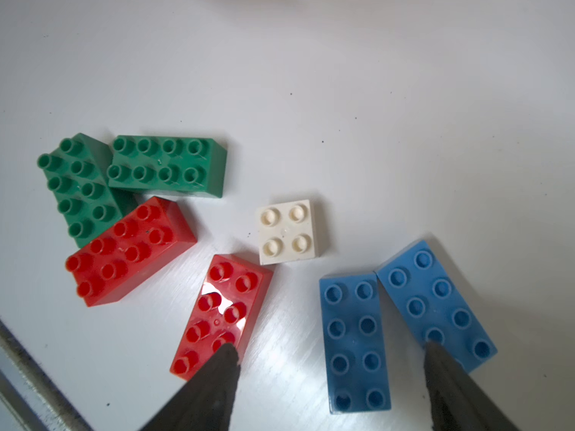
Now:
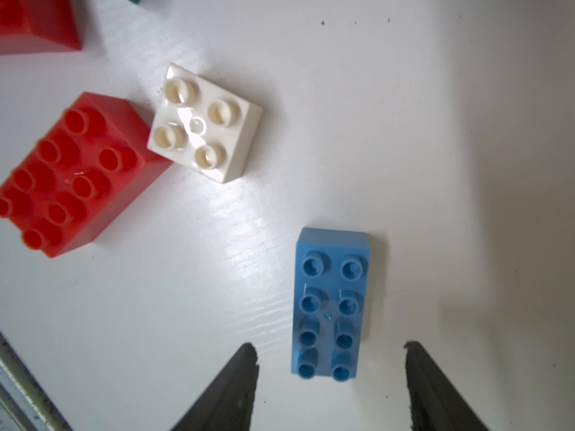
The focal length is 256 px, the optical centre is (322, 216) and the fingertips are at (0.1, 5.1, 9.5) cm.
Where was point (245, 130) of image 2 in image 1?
[313, 217]
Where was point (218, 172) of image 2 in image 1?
[309, 251]
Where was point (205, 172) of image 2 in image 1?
[301, 256]
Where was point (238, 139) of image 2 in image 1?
[312, 223]
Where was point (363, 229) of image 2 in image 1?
[415, 238]
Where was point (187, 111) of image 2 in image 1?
[276, 227]
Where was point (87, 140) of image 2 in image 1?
[224, 282]
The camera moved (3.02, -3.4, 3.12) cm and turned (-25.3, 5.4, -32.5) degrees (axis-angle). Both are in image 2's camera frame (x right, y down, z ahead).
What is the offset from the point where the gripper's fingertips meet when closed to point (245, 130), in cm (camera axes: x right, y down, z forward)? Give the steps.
In image 1: (313, 217)
Lens distortion: small
Corrected for the turn = (313, 217) rotated by (25.3, -5.4, 32.5) degrees = (323, 89)
Parallax in x = 323 - 245 = 78 px
Pixels from centre = 323 - 322 = 1 px
Depth = (focal length * move right - pixels from centre * move ahead) / parallax = (256 * 3.02 - 1 * 3.12) / 78 = (773.12 - 3.12) / 78 = 770 / 78 = 9.9 cm
Right of the camera ~ -3.0 cm
Down from the camera ~ -3.1 cm
From the fingertips = (right, down, depth) - fingertips = (-3.0, -3.1, 9.9) - (0.1, 5.1, 9.5) = (-3.1, -8.2, 0.4) cm
Between the fingers? no
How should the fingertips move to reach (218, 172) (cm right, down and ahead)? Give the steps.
In image 1: (309, 251)
Lens distortion: small
Corrected for the turn = (309, 251) rotated by (25.3, -5.4, 32.5) degrees = (300, 121)
Parallax in x = 300 - 218 = 82 px
Pixels from centre = 300 - 322 = -22 px
Depth = (focal length * move right - pixels from centre * move ahead) / parallax = (256 * 3.02 - (-22) * 3.12) / 82 = (773.12 - (-68.64)) / 82 = 841.76 / 82 = 10.3 cm
Right of the camera = (x - centre x) * depth / focal length = (218 - 322) * 10.3 / 256 = -4.2 cm
Down from the camera = (y - centre y) * depth / focal length = (172 - 216) * 10.3 / 256 = -1.8 cm
From the fingertips = (right, down, depth) - fingertips = (-4.2, -1.8, 10.3) - (0.1, 5.1, 9.5) = (-4.3, -6.9, 0.8) cm
Between the fingers? no
